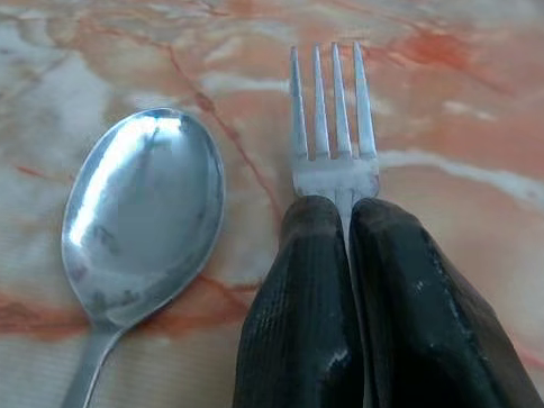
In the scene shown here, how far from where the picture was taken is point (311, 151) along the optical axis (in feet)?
0.453

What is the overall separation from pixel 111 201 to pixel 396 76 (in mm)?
104

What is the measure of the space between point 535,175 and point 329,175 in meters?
0.057

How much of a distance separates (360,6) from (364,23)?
16mm

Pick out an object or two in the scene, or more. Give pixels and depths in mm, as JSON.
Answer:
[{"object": "silver metal fork", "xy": [336, 177], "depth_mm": 130}, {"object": "silver metal spoon", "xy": [141, 215], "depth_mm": 107}]

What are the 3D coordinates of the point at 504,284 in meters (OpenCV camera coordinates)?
(0.053, 0.019, 0.102)

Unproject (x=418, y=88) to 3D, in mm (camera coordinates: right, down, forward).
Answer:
(50, -39, 152)

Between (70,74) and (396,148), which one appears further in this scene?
(70,74)

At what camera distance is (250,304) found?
0.350ft

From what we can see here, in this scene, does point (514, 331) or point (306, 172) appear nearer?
point (514, 331)

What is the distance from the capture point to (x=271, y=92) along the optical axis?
15.7 cm

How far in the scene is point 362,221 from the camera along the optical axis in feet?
0.318

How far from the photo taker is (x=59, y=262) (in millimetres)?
120

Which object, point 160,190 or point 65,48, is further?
point 65,48

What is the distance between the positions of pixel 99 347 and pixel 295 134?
7.8cm

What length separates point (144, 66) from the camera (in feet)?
0.573

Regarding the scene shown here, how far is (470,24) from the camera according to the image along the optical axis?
178 millimetres

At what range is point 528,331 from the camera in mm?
95
